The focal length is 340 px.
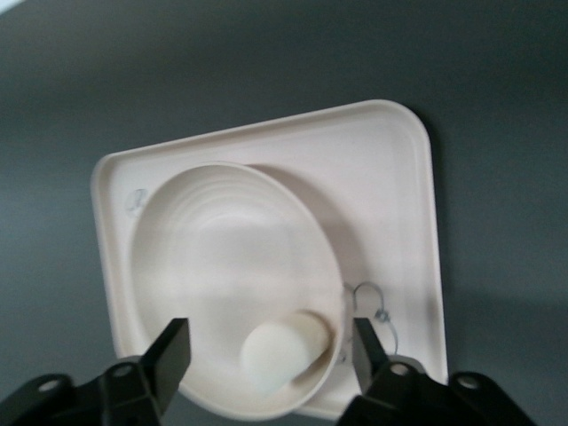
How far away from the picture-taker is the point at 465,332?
0.716 feet

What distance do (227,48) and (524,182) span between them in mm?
227

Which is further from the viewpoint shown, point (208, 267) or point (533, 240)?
point (208, 267)

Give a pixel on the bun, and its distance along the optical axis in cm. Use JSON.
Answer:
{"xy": [283, 352], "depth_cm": 23.7}

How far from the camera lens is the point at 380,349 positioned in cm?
12.5

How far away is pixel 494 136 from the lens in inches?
7.88

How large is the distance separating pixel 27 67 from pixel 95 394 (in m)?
0.410

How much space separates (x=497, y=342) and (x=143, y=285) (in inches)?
10.99

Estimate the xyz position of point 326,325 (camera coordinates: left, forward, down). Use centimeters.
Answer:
(-3.0, 25.5, 8.2)

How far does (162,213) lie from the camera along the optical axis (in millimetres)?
294

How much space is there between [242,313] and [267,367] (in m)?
0.058

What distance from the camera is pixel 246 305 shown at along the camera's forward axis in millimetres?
281

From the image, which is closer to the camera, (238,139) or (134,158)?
(238,139)

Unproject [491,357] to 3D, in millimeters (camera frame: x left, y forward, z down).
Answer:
(-129, 214, 90)

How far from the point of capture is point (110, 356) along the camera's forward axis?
361 millimetres

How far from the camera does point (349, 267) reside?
0.794 feet

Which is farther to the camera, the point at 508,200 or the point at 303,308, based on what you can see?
the point at 303,308

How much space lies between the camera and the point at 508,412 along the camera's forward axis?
89mm
